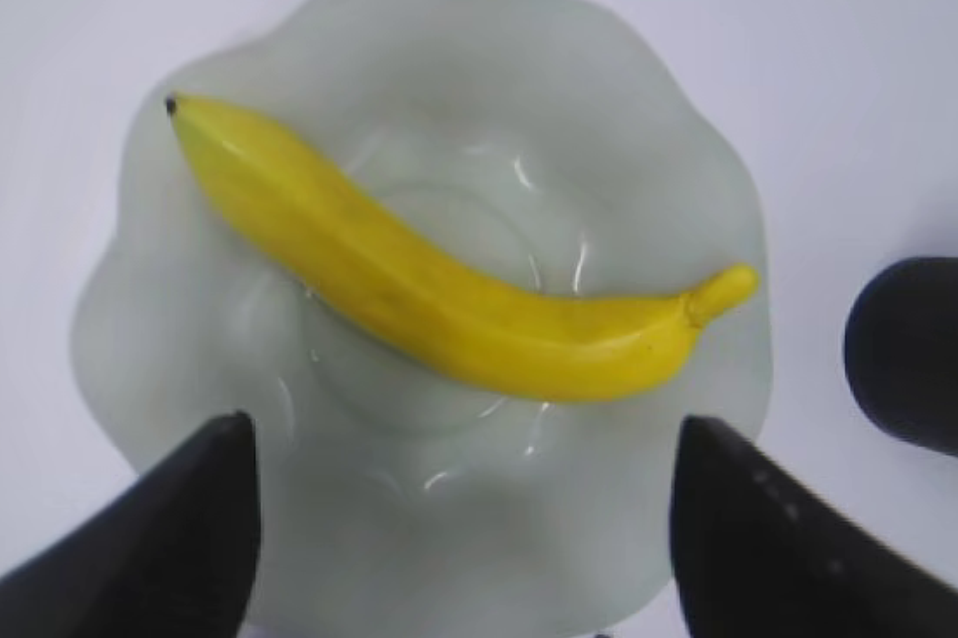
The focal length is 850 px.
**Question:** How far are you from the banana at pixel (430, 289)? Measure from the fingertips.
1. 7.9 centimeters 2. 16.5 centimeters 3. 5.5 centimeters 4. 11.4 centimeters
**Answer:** 2.

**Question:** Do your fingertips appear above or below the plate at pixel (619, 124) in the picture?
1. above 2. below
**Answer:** 2.

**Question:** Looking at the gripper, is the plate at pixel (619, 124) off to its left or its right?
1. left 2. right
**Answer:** 2.

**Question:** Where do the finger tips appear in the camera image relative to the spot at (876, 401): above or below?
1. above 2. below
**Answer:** 2.

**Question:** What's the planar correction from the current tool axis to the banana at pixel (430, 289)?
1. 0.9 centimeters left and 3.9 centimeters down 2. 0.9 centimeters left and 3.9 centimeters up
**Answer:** 1.

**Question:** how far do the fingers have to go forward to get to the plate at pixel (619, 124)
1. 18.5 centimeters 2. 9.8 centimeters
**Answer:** 1.

